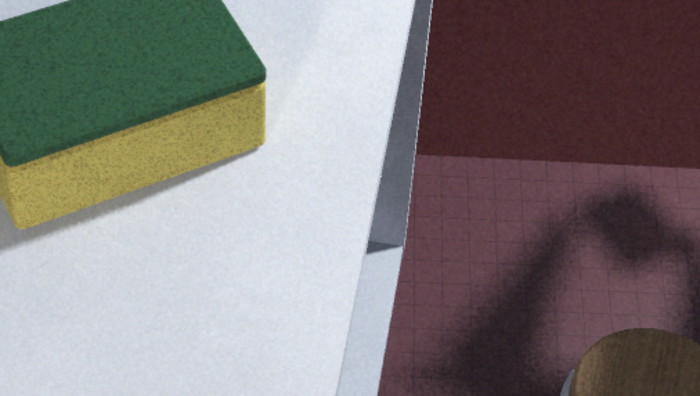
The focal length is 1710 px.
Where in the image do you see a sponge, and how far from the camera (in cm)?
[108,93], 56.4 cm

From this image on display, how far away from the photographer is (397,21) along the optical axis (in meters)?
0.647

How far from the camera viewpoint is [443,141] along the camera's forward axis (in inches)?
73.95

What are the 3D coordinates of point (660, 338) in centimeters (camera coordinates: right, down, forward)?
(15.1, 6.8, 82.8)

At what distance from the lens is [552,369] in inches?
37.33

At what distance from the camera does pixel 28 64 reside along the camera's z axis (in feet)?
1.874

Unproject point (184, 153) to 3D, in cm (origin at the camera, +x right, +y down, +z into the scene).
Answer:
(-5.6, -1.5, 58.5)

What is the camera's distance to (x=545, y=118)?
1.907 metres

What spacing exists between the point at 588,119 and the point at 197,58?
4.498ft

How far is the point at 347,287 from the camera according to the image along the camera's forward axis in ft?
1.862

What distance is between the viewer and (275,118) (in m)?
0.613

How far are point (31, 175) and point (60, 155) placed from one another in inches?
0.44

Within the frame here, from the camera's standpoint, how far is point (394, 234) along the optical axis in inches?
38.42
